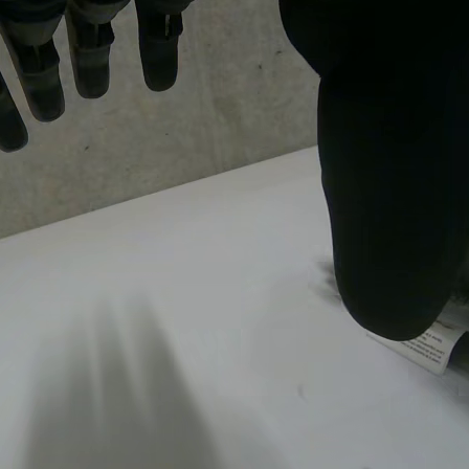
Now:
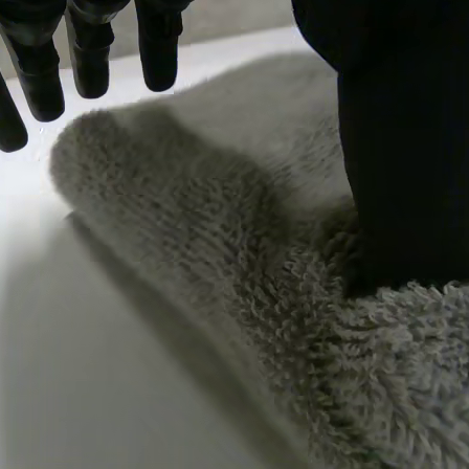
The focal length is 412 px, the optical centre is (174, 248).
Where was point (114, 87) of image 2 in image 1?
[247, 195]
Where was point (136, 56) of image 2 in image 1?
[251, 165]
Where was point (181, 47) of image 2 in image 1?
[290, 154]
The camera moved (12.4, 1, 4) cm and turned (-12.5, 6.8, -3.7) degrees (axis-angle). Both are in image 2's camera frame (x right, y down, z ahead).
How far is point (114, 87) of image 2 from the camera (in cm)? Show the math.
Same point in image 1: (247, 195)
Lens distortion: small
Without the rotation = (247, 195) rotated by (12.5, -6.8, 3.7) degrees = (206, 104)
Parallax in x = 206 - 114 = 92 px
Pixels from centre = 206 - 174 = 32 px
Depth = (focal length × move right - pixels from centre × move ahead) / parallax = (412 × 12.4 - 32 × 4) / 92 = (5108.8 - 128) / 92 = 4980.8 / 92 = 54.1 cm
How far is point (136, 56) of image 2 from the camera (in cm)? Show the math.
Same point in image 1: (251, 165)
Lens distortion: small
Without the rotation = (251, 165) rotated by (12.5, -6.8, 3.7) degrees = (213, 72)
Parallax in x = 213 - 136 = 77 px
Pixels from centre = 213 - 174 = 39 px
Depth = (focal length × move right - pixels from centre × move ahead) / parallax = (412 × 12.4 - 39 × 4) / 77 = (5108.8 - 156) / 77 = 4952.8 / 77 = 64.3 cm
